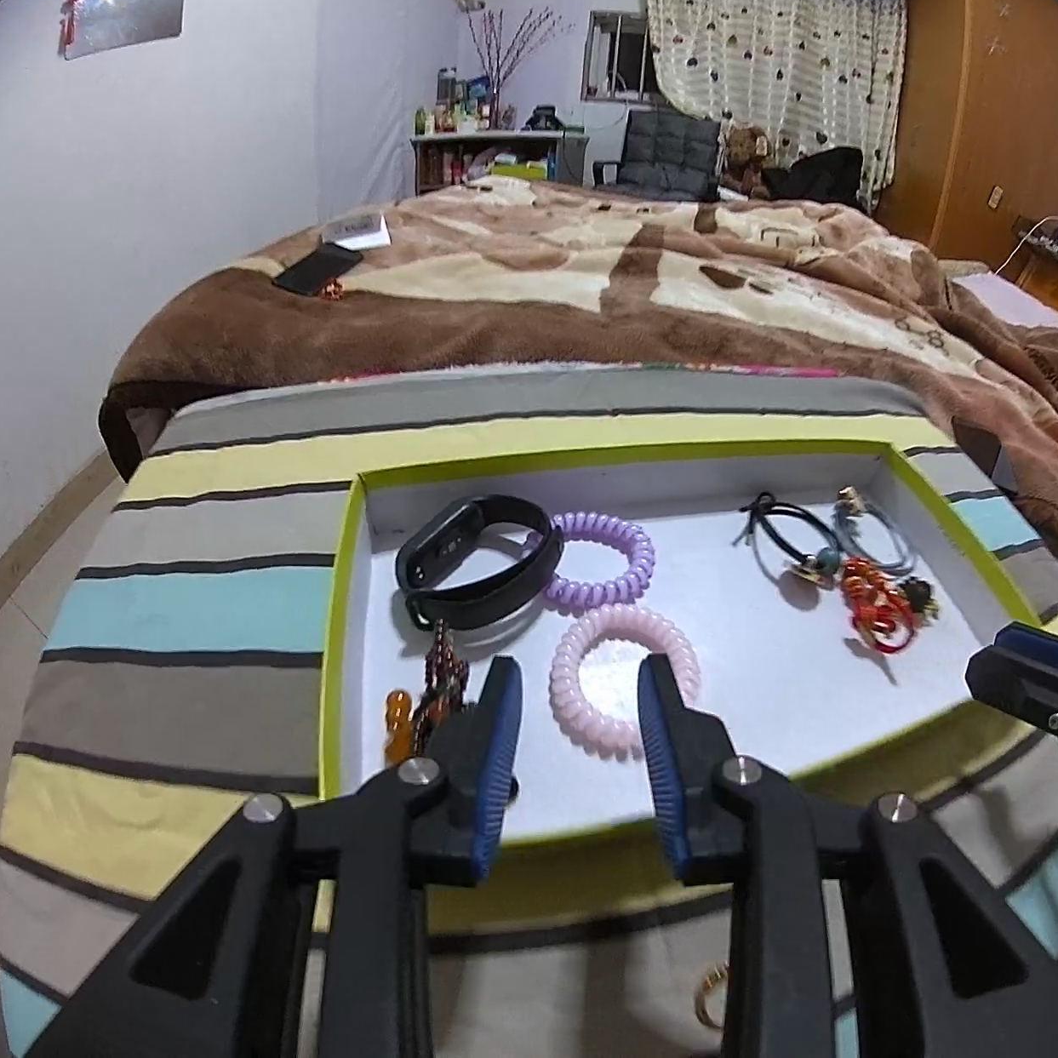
Would a gripper starting at the right edge of the image have more or less risk of hitting the striped cloth @ (174, 698) than one at the left edge? Less.
If the camera panned right, would the striped cloth @ (174, 698)'s distance from the centre of the view grow? Yes.
